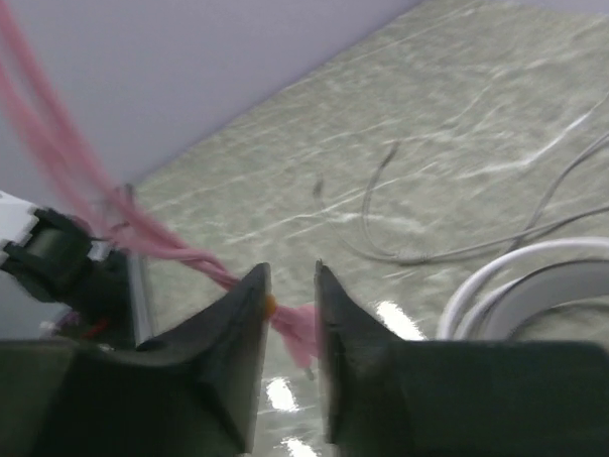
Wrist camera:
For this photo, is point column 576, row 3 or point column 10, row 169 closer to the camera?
point column 576, row 3

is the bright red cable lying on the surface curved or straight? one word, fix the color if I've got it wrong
Gray

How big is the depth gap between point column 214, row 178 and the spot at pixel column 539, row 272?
358 mm

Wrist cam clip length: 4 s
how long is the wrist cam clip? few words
4 s

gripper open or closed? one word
Open

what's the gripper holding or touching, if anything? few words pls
a pink strap or cord

